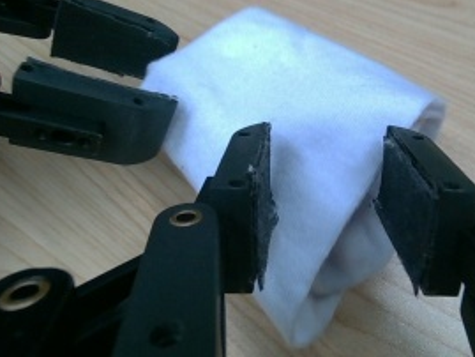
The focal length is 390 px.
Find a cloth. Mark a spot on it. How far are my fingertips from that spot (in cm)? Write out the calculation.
Where the fingertips would meet: at (326, 167), depth ≈ 11.2 cm
Cloth: at (258, 71), depth ≈ 10.9 cm
Forward = object depth − fingertip depth = 10.9 − 11.2 = -0.3 cm
Right of the fingertips ≈ -1.9 cm
Down from the fingertips ≈ -2.7 cm
Distance = √(forward² + right² + down²) = √((-0.3)² + (-1.9)² + (-2.7)²) = 3.3 cm
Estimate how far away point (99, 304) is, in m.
0.061
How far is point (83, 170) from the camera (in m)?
0.159
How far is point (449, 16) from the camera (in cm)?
19.3
